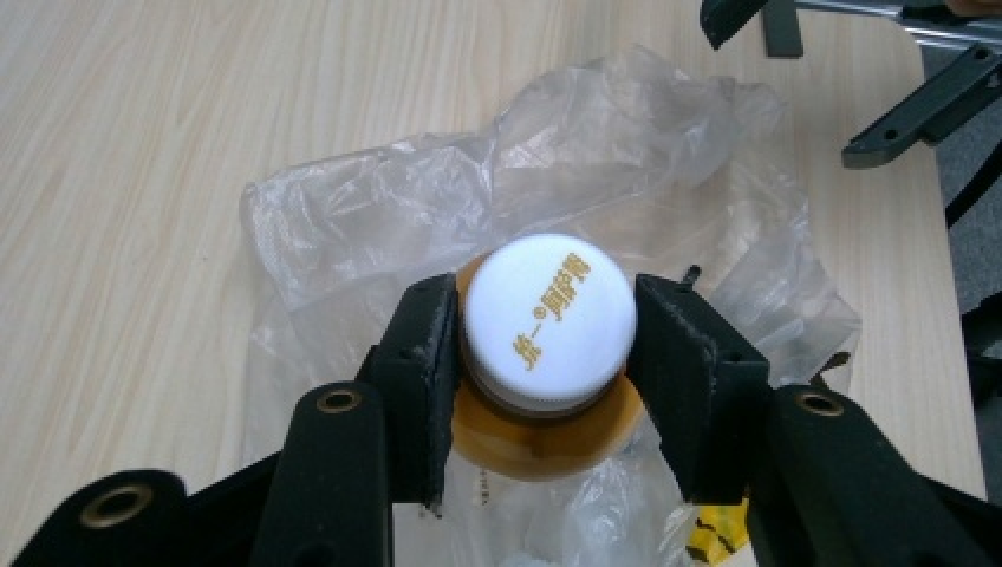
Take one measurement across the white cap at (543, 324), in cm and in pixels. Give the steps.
Actual size ≈ 2.4 cm
Edges: (466, 324), (634, 324)
Size in the image = 634 − 466 = 168 px
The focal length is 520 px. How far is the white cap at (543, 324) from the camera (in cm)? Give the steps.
Depth = focal length × actual size / size in the image = 520 × 2.4 / 168 = 7.4 cm
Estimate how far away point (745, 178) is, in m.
0.273
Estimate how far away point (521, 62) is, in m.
0.303
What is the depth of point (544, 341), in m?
0.072
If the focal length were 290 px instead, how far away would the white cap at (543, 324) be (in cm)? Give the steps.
Depth = focal length × actual size / size in the image = 290 × 2.4 / 168 = 4.1 cm
